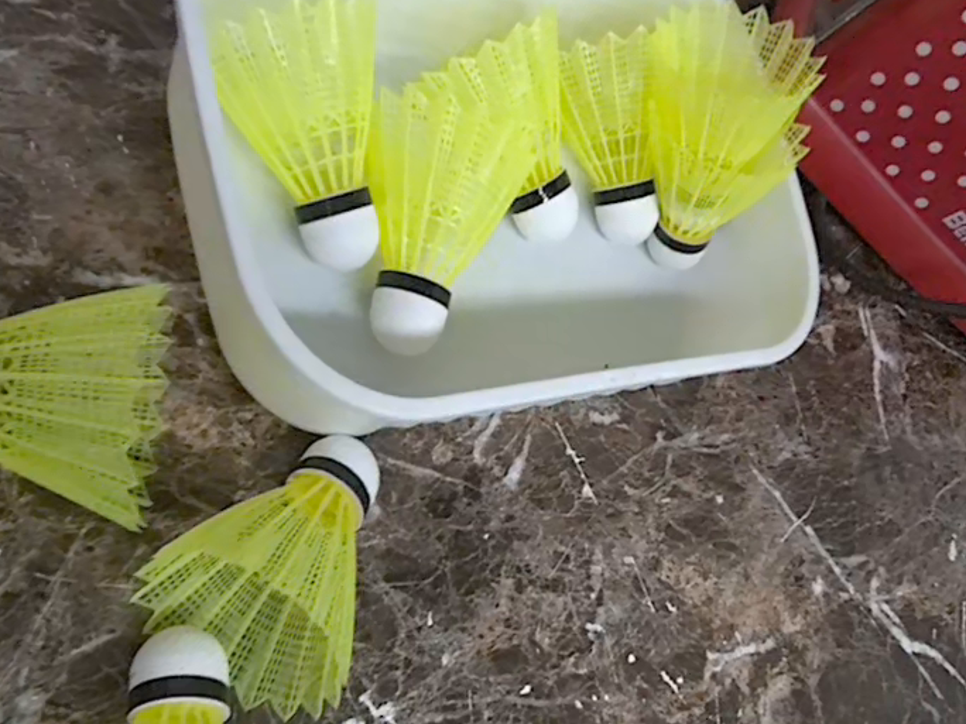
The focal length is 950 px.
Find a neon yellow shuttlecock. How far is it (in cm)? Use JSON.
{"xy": [256, 573], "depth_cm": 24.8}
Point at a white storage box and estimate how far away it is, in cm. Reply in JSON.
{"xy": [567, 321], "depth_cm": 39.2}
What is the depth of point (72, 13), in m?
0.308
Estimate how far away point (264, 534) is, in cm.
25.8
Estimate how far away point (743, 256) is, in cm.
41.1
